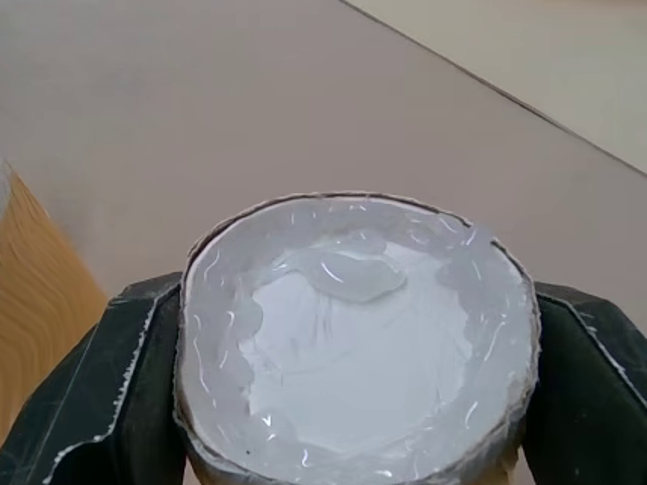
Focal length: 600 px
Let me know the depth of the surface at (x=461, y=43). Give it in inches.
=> about 11.8in
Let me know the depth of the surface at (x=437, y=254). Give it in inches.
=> about 3.6in
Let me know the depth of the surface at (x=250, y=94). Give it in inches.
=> about 10.7in
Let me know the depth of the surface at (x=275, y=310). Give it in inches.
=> about 3.4in
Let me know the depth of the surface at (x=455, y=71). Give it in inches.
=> about 11.1in
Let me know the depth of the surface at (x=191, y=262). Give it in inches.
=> about 3.7in
